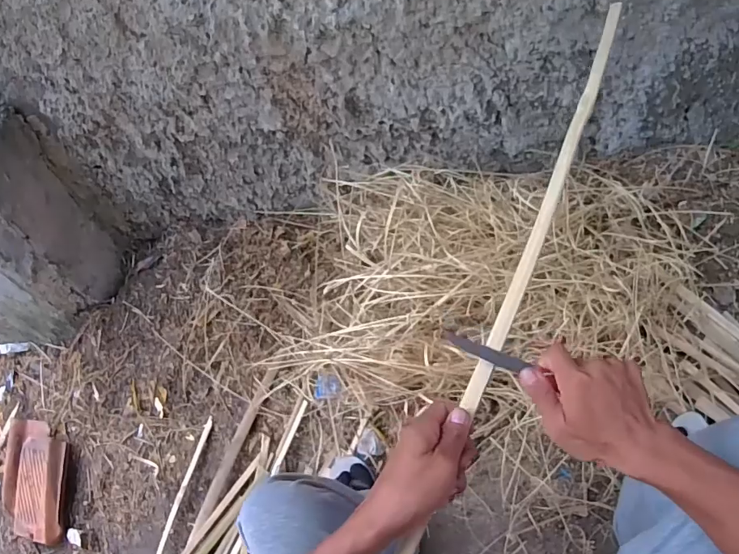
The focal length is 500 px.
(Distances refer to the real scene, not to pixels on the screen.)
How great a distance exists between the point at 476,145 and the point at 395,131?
17.7 centimetres

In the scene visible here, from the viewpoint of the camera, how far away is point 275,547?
420mm

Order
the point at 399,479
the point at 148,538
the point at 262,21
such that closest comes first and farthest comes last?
the point at 399,479
the point at 262,21
the point at 148,538

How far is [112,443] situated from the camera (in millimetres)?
1054

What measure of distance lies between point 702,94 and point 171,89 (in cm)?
116.4

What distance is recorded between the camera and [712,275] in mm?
886

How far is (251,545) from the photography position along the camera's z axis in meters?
0.434

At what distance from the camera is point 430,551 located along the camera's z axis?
31.90 inches

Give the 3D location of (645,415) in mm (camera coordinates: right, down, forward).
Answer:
(229, 124, 366)

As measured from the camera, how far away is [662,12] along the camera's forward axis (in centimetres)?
73.2

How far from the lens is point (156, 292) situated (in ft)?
3.858

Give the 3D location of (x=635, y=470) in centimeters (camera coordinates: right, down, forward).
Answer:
(21.2, 16.6, 34.9)

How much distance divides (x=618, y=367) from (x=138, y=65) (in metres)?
0.954

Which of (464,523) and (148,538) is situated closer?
(464,523)

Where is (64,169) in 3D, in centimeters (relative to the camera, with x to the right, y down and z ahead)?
(-75.4, -23.7, 103.9)

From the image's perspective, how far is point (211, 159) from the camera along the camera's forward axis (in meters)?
1.073

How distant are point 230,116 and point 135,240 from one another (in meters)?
0.532

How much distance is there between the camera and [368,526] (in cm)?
35.9

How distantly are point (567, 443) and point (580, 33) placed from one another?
75.8cm

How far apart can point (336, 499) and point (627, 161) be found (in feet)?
3.181

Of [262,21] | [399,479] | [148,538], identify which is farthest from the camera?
[148,538]

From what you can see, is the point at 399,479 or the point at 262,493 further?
the point at 262,493
